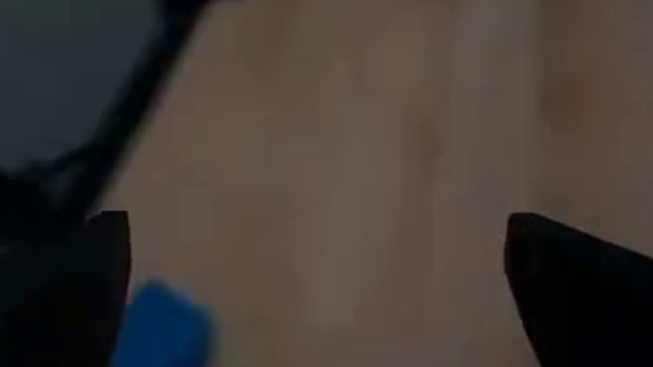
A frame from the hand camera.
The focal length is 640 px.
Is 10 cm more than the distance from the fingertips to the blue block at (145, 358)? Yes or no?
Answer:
no
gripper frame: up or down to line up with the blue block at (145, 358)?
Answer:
down
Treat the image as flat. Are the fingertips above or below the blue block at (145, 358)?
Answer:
above
